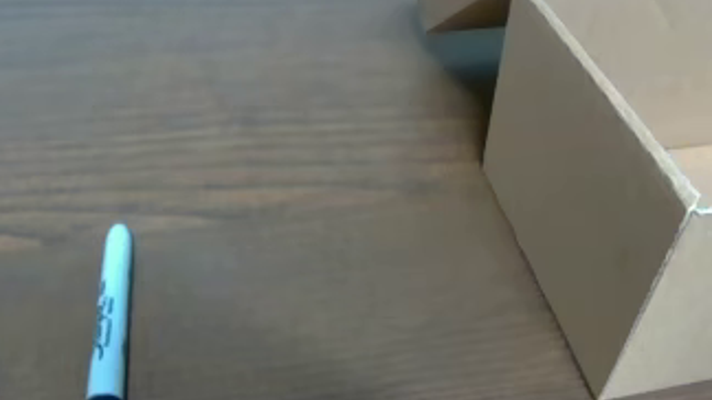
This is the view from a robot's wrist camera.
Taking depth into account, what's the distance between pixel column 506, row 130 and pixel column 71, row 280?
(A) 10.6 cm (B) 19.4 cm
B
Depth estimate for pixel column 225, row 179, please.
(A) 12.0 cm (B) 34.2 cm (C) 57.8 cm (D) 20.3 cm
B
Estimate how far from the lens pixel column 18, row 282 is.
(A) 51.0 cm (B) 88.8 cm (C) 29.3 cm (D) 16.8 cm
C
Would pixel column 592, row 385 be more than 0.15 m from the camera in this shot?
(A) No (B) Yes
B
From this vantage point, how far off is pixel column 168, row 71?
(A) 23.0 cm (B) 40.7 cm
B
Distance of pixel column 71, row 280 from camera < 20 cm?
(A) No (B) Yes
A
